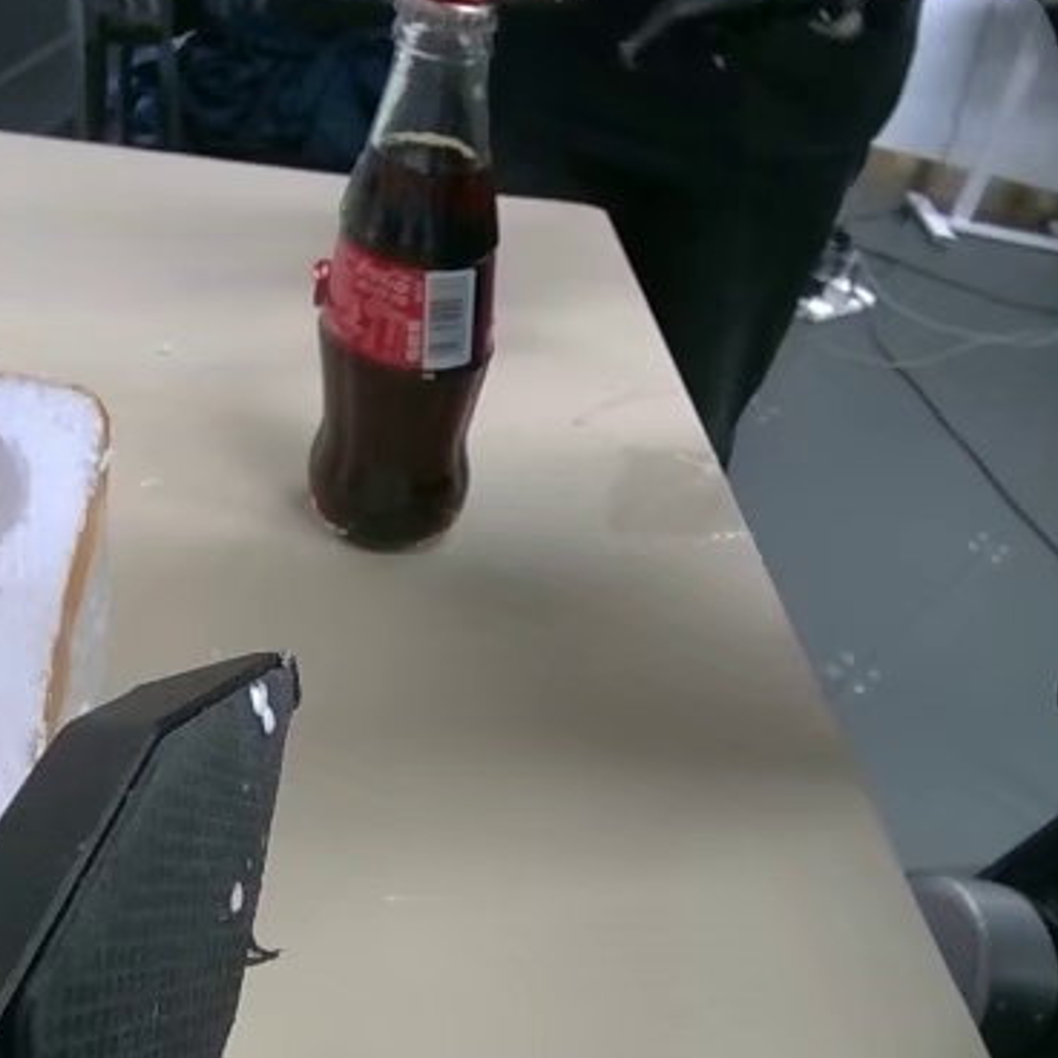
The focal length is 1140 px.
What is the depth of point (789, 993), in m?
0.299
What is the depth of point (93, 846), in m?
0.066
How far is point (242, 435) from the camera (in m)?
0.425
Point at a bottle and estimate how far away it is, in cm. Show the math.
Position in the image: (409, 283)
Edges: (332, 259), (493, 267)
Apparent size = sqrt((493 - 332)^2 + (267 - 259)^2) = 161 px
Physical size ≈ 5.0 cm
Depth = focal length * physical size / apparent size = 1140 * 5.0 / 161 = 35.4 cm
